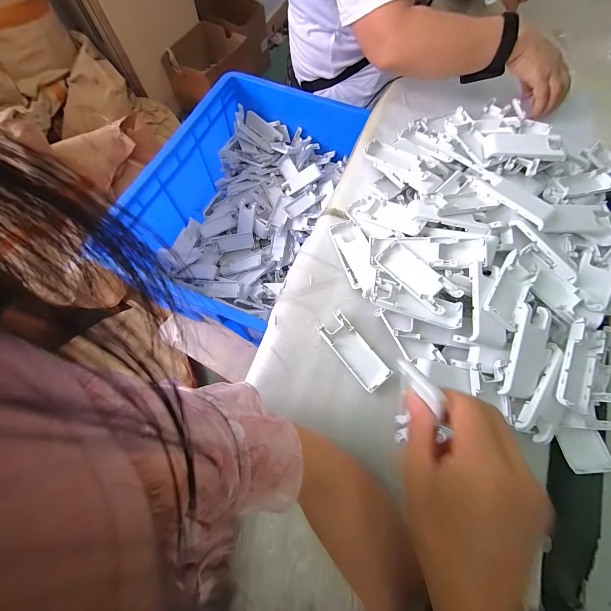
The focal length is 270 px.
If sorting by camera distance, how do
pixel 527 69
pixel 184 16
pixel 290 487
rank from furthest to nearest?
pixel 184 16 > pixel 527 69 > pixel 290 487

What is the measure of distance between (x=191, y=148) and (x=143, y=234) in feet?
0.71

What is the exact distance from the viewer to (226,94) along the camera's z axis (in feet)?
2.01

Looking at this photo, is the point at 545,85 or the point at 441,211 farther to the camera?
the point at 545,85

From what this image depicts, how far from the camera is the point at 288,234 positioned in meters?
0.65

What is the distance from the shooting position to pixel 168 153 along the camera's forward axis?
1.745 ft

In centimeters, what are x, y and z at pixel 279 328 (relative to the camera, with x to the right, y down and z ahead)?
(-3.5, 3.0, 35.8)

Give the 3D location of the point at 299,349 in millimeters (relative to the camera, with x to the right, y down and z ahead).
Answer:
(-8, 57, 351)

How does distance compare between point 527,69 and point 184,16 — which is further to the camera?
point 184,16

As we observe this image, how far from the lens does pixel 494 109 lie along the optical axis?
48.7 cm

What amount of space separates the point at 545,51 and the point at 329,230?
1.479 ft

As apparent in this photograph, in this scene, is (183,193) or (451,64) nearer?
(451,64)

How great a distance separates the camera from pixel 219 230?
0.66 metres

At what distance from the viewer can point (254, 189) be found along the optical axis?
0.67m

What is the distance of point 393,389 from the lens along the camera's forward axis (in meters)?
0.32

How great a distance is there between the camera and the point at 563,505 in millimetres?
305

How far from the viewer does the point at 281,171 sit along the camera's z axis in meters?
0.69

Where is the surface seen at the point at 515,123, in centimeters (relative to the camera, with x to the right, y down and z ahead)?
(32.0, -27.7, 40.7)

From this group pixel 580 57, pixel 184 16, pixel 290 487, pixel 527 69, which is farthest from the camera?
pixel 184 16

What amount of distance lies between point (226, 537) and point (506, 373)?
0.33 m

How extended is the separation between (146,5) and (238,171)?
1.31 metres

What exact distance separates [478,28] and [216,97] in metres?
0.50

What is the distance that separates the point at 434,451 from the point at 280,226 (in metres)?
0.56
